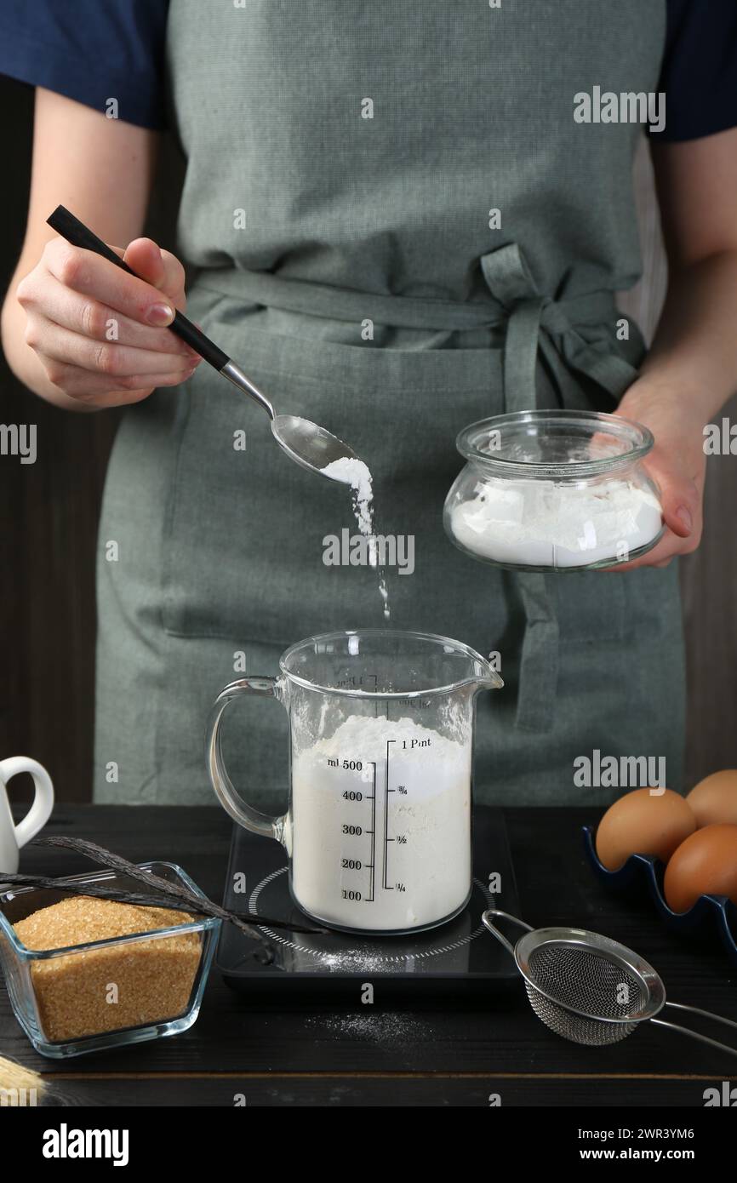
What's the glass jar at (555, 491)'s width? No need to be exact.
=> 12 cm
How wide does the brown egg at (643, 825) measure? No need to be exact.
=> 4 cm
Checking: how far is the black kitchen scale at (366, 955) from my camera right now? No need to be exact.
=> 89 cm
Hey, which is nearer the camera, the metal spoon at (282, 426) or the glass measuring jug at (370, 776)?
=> the glass measuring jug
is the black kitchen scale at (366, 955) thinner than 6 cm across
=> no
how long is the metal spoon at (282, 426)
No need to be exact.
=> 22 cm
